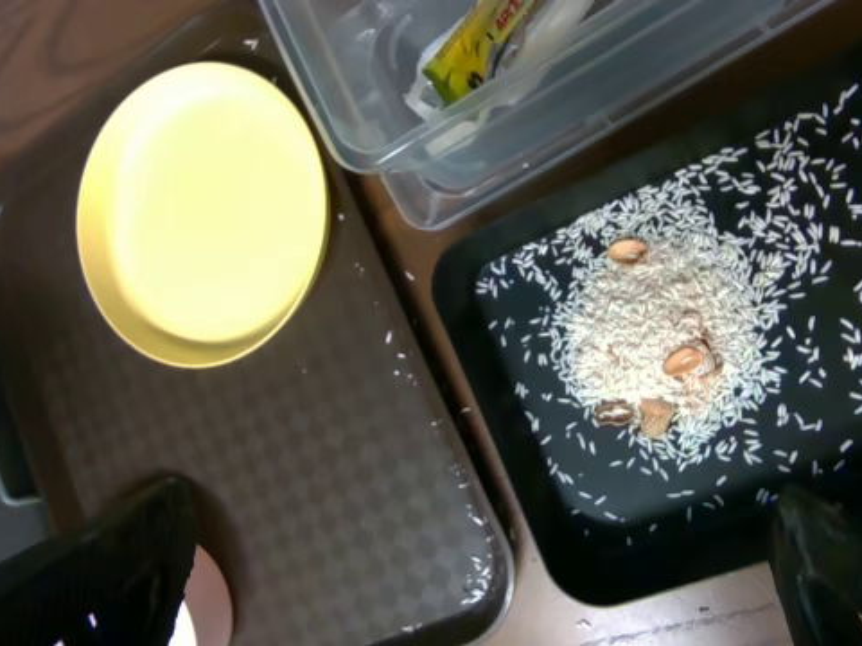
Q: Which way should the end effector shift to line up with the brown tray @ (x=354, y=537), left or right?
1. left 2. right
A: 1.
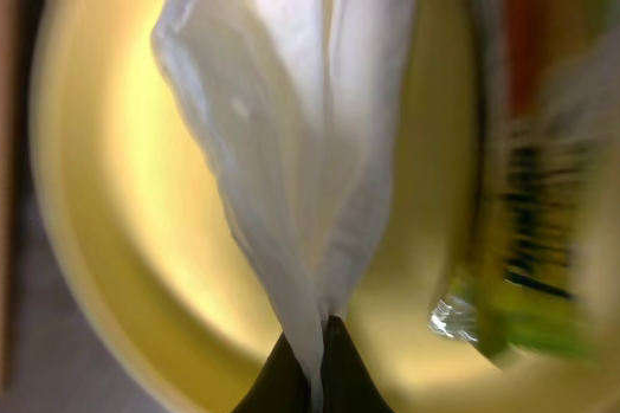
Q: Which way should the end effector shift to line up with the plate @ (x=167, y=289), left or right?
1. right 2. left
A: 2.
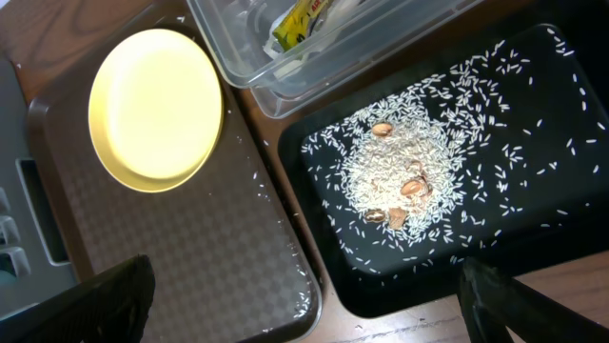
Q: Which way should the end effector shift to line up with the brown tray @ (x=238, y=293), left or right?
1. right 2. left
A: 2.
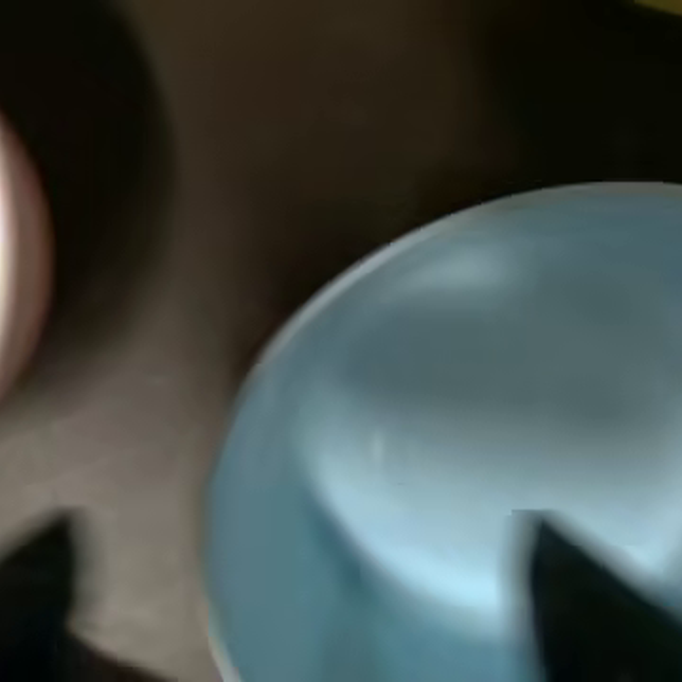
Q: Which way should the end effector shift to line up with the bowl @ (x=609, y=358), left or right?
1. right 2. left
A: 1.
